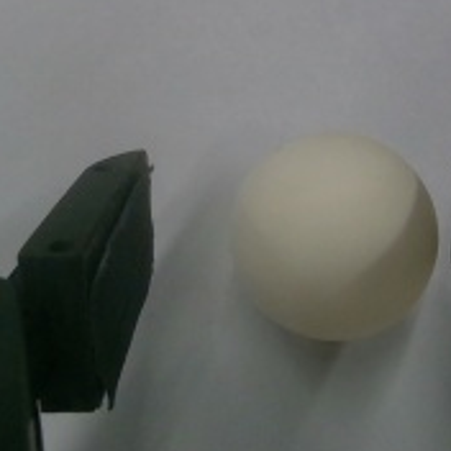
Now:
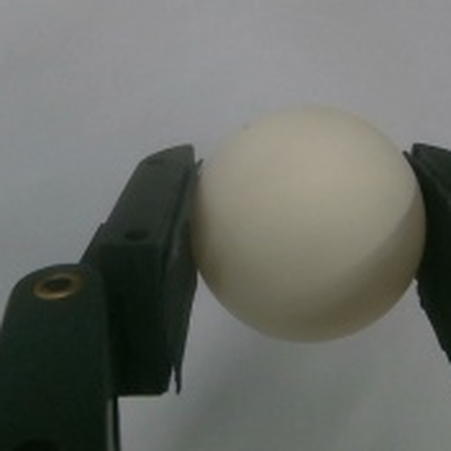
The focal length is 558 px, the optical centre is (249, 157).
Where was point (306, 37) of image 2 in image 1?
[24, 155]
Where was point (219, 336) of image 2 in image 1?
out of view
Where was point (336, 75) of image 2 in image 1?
hidden
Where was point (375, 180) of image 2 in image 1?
moved
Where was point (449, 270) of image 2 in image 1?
on the gripper
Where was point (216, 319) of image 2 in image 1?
out of view
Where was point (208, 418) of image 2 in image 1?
out of view
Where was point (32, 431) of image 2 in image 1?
on the gripper
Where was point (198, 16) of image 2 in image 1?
out of view
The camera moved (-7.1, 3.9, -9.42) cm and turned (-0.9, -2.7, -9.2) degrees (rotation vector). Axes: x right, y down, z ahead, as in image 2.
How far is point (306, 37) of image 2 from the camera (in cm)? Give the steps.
Same point in image 1: (24, 155)
Lens distortion: small
With the camera's turn undone = (24, 155) rotated by (0.9, 2.7, 9.2) degrees = (58, 113)
Disparity in x = 58 - 306 = -248 px
Pixels from centre = 58 - 249 = -191 px
Depth = (focal length × move right - pixels from centre × move ahead) / disparity = (558 × (-7.1) - (-191) × (-9.42)) / (-248) = (-3961.8 - 1799.22) / (-248) = -5761.02 / (-248) = 23.2 cm
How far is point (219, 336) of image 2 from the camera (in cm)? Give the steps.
Same point in image 1: out of view, so can't triangulate
Depth by eye ≈ 15.9 cm
